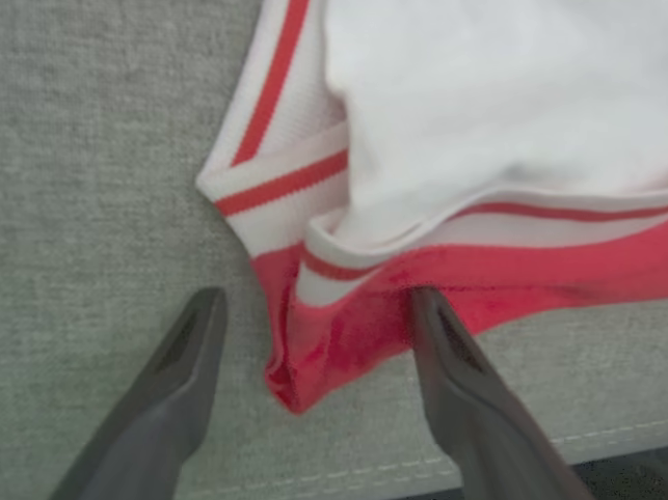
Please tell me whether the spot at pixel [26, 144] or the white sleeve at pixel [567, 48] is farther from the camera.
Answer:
The white sleeve at pixel [567, 48]
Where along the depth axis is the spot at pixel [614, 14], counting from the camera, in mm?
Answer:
115 millimeters
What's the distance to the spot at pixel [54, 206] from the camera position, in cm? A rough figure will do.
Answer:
9 centimeters
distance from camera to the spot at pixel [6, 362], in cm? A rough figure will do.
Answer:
9 centimeters
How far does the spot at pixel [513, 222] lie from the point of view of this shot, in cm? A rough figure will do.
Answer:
11 centimeters
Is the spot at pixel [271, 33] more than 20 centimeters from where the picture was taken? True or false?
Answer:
False
